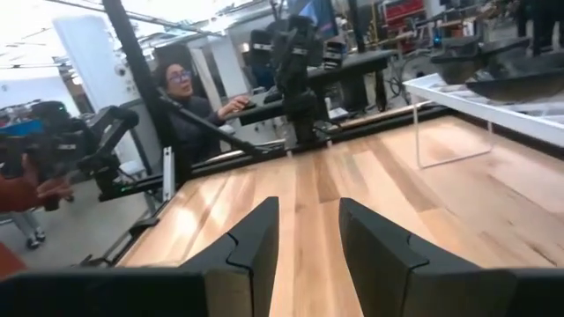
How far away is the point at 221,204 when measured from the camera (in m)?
0.52

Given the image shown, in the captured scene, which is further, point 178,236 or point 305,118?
point 305,118

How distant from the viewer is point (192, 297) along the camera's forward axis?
0.120 feet

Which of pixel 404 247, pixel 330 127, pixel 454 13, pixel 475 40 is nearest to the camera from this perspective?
pixel 404 247

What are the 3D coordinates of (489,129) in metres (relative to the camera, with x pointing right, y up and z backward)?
(0.357, 0.051, -0.490)

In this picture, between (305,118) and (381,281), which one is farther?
(305,118)

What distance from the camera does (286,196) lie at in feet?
1.54

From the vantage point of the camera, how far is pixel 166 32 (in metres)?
3.77

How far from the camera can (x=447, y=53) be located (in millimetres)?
379

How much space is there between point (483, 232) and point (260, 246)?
328mm

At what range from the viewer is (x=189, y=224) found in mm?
487

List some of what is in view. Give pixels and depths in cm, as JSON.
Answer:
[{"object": "table", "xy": [300, 207], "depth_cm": 43.3}]

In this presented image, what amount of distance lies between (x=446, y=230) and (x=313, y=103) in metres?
0.45

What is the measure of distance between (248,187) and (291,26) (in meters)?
0.32

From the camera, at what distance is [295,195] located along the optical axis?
465mm

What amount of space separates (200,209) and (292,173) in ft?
0.59

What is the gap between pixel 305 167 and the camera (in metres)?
0.55

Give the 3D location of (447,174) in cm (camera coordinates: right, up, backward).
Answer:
(23.7, -2.2, -41.0)
